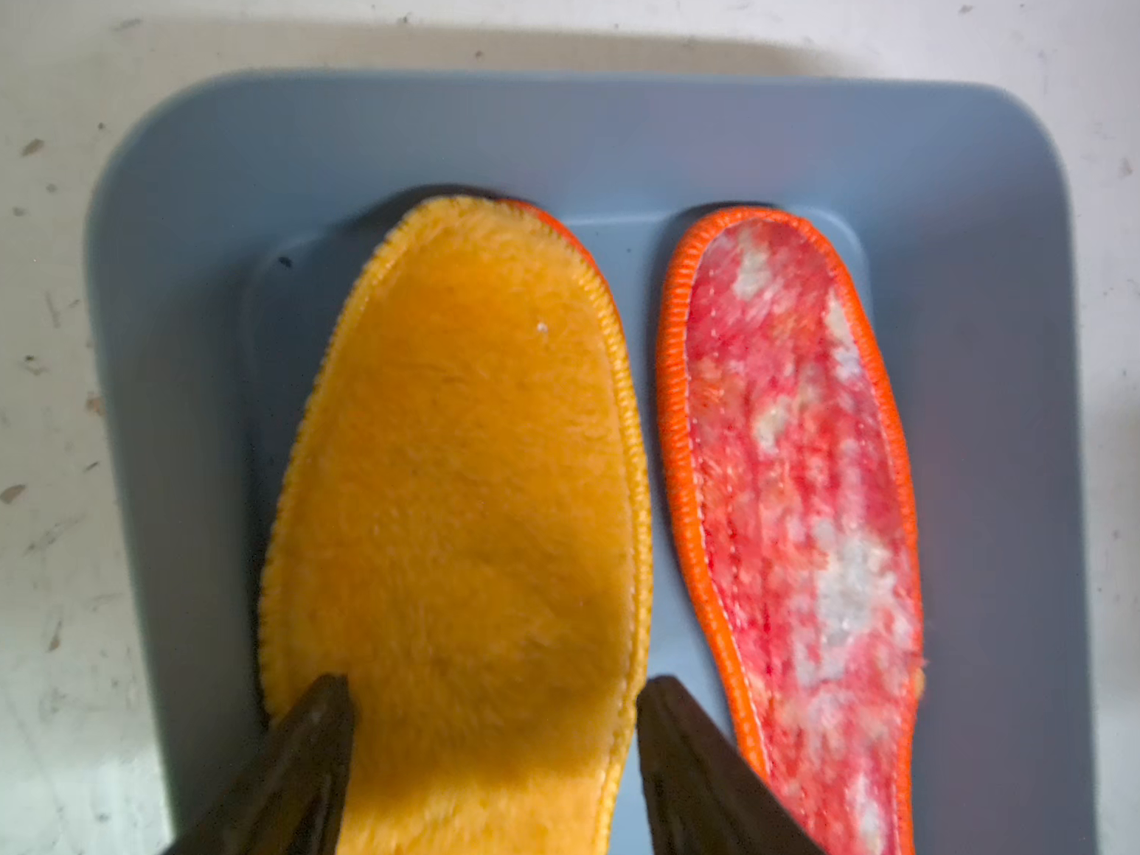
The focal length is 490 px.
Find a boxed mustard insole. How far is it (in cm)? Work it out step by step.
Pixel: (459, 477)
Opposite edges: (273, 530), (650, 530)
Apparent size = 650 - 273 = 377 px
Real size ≈ 8.0 cm
Depth = focal length * real size / apparent size = 490 * 8.0 / 377 = 10.4 cm
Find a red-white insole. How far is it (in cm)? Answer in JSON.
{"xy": [796, 477], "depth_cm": 12.3}
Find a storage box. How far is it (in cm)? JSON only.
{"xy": [989, 363], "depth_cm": 11.5}
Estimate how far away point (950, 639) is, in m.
0.127
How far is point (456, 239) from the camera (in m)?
0.103
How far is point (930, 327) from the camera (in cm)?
12.5
